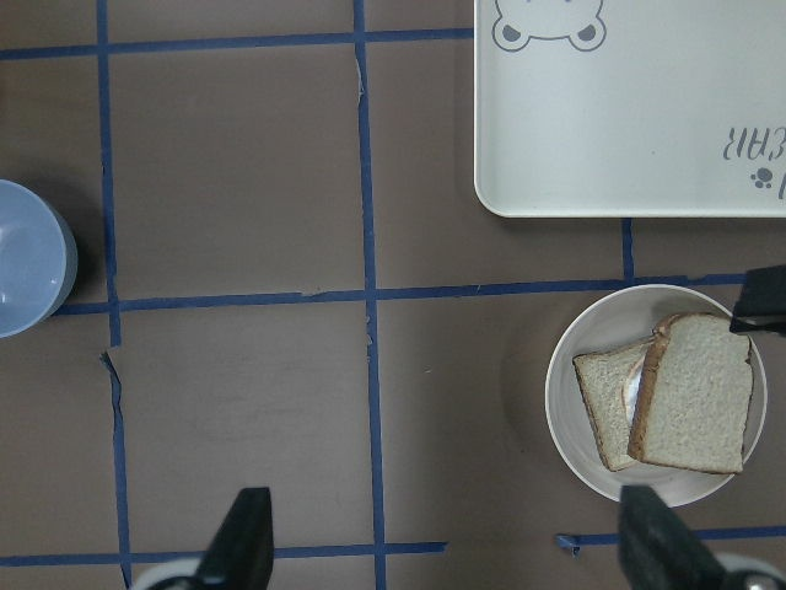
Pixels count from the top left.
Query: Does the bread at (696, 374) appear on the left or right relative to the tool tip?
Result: Right
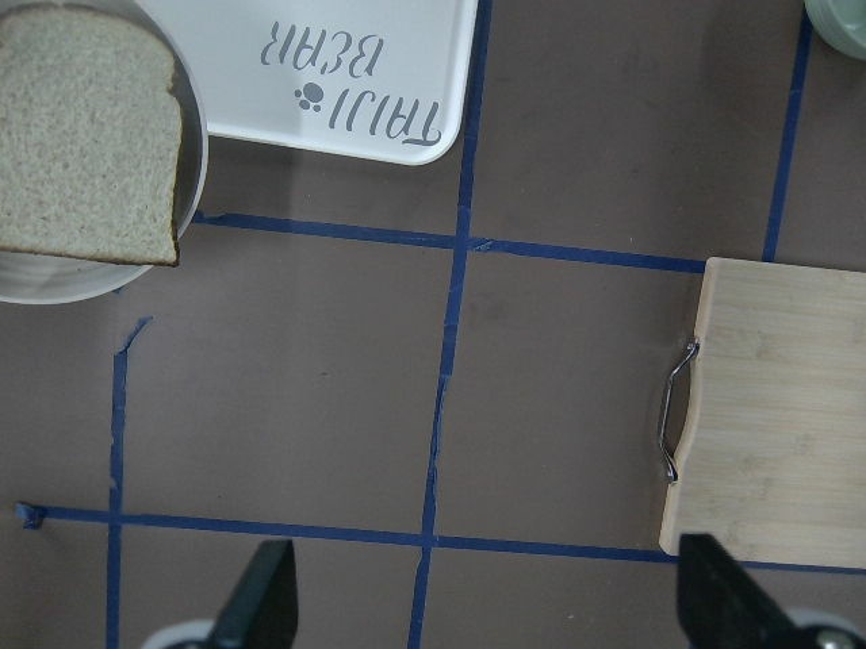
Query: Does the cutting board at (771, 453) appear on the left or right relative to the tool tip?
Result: Right
